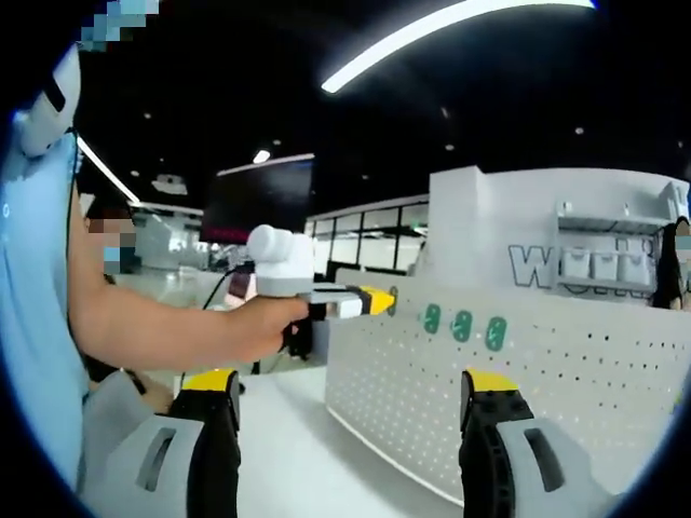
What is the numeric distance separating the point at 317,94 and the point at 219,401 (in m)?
2.570

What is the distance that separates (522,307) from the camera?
0.706ft

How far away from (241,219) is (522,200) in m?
2.800

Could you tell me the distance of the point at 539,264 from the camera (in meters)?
1.870

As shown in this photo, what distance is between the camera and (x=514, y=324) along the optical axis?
0.220 metres

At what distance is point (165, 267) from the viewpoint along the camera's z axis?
3814 millimetres

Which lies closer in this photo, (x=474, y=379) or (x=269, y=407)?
(x=474, y=379)

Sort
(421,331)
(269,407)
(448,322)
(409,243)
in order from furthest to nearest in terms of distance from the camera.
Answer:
(409,243), (269,407), (421,331), (448,322)

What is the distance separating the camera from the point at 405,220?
3.997 m

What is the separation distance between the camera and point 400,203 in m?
4.022

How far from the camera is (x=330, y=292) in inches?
10.92

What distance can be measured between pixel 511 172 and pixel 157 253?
6.534 metres

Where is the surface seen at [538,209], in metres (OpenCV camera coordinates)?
(2.137, -0.653, 1.877)

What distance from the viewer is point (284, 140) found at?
2.651 m

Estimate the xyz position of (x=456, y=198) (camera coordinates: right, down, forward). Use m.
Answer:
(1.332, -0.869, 2.551)

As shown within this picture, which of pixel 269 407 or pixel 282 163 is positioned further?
pixel 282 163

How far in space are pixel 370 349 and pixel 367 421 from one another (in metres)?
0.165

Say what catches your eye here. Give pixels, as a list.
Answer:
- plate (540, 378)
